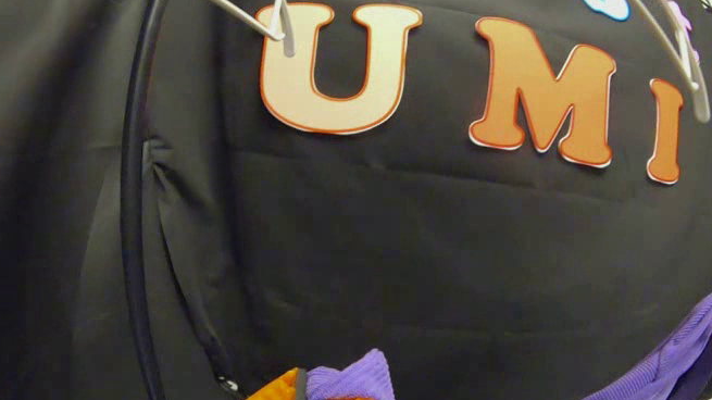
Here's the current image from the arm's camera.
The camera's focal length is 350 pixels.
1. How long would a straight line from the point at [510, 388] to the dark rail at [134, 174] be?
~38.1 inches
2. I'd like to know which is nearer the camera: the point at [87, 62] or the dark rail at [134, 174].
The dark rail at [134, 174]
3. How far does the camera sit from the point at [400, 184]?
~25.4 inches
4. Looking at this photo, what's the depth of the point at [510, 388]?
~28.6 inches
5. delta depth the point at [152, 188] vs the point at [51, 185]?
~9.1 inches
